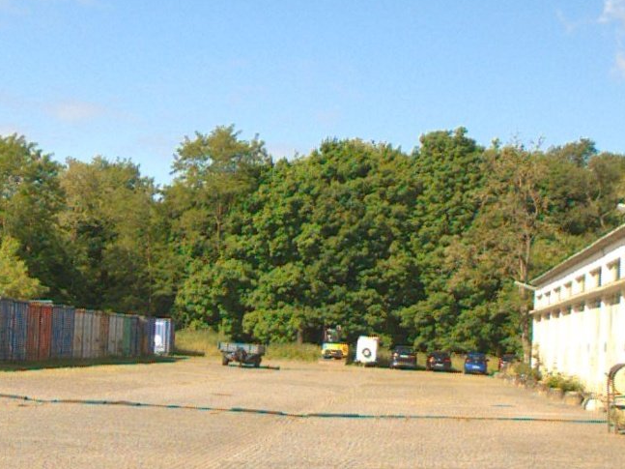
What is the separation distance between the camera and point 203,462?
20.7 metres

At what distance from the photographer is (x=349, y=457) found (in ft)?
72.7

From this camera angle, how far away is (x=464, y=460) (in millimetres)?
22173

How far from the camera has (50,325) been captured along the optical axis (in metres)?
72.0

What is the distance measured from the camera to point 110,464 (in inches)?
747

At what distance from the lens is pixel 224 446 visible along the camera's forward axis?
950 inches
